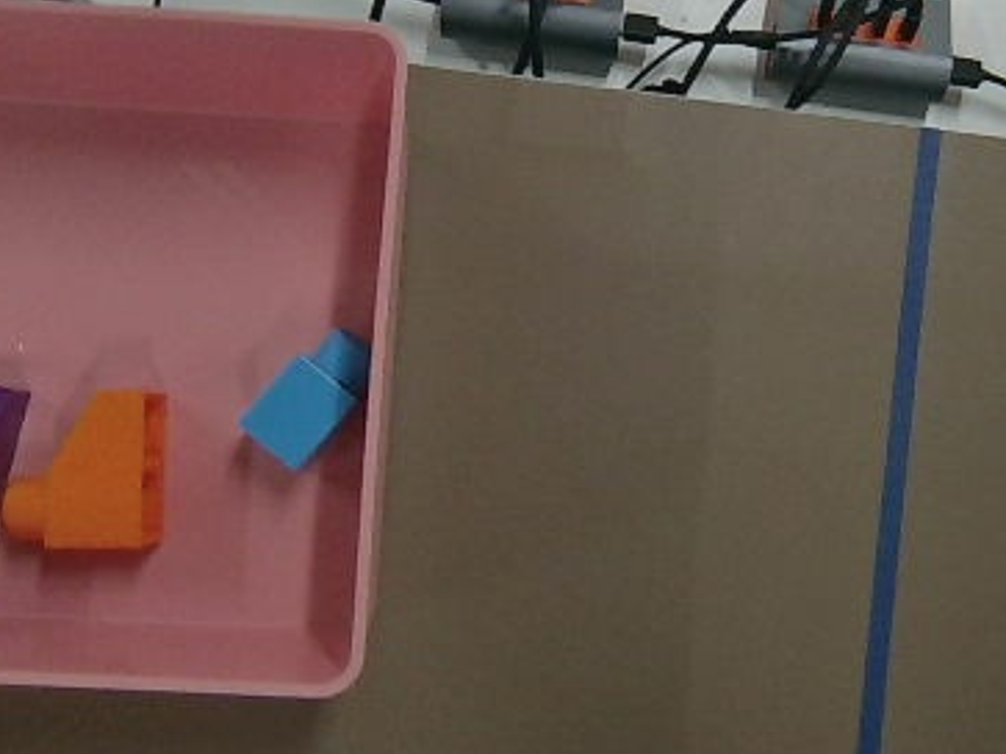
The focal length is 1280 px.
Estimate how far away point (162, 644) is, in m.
0.492
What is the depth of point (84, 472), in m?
0.506
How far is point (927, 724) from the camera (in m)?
0.551
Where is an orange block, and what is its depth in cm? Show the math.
Pixel: (95, 500)
Edges: (83, 417), (83, 550)
Size in the image = 550 - 417 = 133 px
Physical size: about 5.2 cm
Distance = focal length * physical size / size in the image = 1280 * 5.2 / 133 = 50.0 cm
